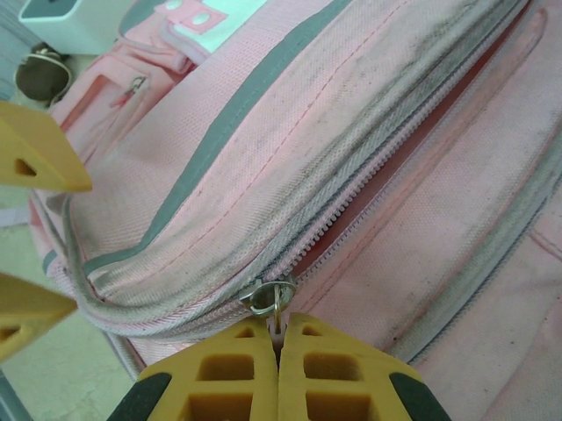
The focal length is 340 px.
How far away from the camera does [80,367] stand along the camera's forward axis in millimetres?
315

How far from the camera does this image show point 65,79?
0.466 meters

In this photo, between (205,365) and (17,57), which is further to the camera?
(17,57)

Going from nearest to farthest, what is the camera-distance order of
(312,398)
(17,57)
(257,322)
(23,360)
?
(312,398), (257,322), (23,360), (17,57)

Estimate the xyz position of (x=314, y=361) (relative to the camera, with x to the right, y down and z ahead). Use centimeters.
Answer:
(0.7, 3.2, 7.2)

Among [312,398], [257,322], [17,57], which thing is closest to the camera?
[312,398]

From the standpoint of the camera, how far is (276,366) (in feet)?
0.220

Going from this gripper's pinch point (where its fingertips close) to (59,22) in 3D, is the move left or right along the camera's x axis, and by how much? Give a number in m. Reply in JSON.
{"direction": "left", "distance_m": 0.271}

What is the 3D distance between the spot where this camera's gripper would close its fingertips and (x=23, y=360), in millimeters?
384

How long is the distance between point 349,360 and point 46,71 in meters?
0.557

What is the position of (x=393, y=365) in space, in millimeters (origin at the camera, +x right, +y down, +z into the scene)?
(22, 30, 66)

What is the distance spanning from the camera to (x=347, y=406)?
0.198 feet

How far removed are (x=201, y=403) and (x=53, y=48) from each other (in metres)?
0.597

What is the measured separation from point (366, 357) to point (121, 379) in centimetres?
29.7

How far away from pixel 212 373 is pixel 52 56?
0.563 metres

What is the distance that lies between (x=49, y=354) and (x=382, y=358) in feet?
1.253

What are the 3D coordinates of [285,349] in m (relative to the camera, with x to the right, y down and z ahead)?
(0.001, 0.030, 0.072)

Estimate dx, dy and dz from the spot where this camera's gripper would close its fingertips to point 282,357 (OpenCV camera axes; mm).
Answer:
(-1, -6, -25)

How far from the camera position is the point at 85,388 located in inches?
11.97

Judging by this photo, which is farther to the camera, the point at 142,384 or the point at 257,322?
the point at 257,322

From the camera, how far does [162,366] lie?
66mm

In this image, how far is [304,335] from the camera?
8.1cm

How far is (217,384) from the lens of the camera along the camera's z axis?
6.1cm

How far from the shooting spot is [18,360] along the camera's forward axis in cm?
34.7

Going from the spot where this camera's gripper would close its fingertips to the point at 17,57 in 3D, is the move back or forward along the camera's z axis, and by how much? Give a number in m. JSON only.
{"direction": "forward", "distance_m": 0.442}

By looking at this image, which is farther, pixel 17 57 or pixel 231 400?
pixel 17 57

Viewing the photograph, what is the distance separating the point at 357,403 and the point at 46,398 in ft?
1.233
